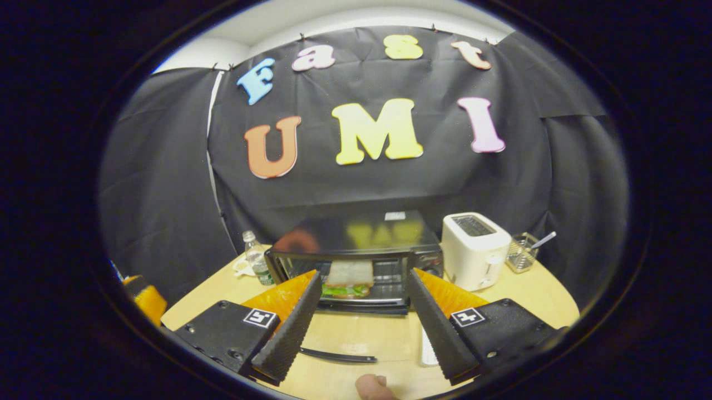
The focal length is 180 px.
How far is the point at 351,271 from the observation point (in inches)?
16.11

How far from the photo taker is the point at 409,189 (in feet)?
2.29

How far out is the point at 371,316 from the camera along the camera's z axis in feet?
1.04

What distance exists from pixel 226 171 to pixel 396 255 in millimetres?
980

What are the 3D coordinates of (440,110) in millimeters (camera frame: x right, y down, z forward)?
(349, -451, 603)

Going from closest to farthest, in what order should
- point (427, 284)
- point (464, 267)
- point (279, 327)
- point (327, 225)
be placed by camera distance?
point (279, 327) → point (427, 284) → point (464, 267) → point (327, 225)

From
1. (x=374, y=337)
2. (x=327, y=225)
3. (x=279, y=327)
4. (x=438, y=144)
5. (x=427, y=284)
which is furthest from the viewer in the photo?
(x=438, y=144)

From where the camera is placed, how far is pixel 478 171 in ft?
2.05

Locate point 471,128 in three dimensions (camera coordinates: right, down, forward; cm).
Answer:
(48.8, -36.8, 58.5)

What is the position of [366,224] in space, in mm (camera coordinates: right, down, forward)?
(20, 58, 450)

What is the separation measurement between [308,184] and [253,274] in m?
0.47

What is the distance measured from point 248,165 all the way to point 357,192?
57.0 cm

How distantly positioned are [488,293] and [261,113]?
1.19 meters

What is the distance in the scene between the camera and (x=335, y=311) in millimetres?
344

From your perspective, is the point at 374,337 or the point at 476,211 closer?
the point at 374,337

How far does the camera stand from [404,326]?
27.2 centimetres

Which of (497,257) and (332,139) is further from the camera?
(332,139)

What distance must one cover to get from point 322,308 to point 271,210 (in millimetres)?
626

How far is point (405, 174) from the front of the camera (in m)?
0.69

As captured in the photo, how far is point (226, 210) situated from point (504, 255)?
1229mm

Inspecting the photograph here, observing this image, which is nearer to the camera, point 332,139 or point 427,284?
point 427,284

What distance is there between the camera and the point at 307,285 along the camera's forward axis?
0.12 m

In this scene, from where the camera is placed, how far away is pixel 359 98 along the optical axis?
0.65m
